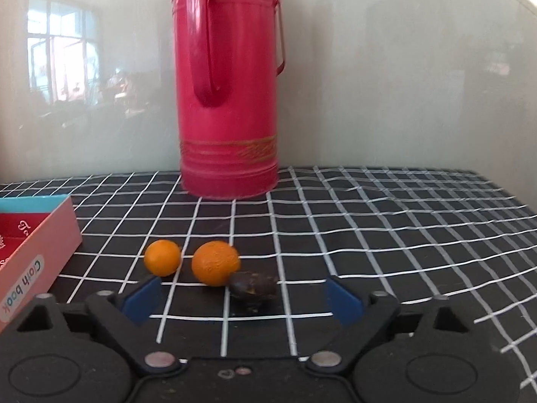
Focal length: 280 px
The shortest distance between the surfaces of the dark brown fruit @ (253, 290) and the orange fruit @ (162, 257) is 6 centimeters.
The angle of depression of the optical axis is 26°.
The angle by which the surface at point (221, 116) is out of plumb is 3°.
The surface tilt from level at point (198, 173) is 83°.
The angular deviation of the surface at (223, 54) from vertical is 1°.
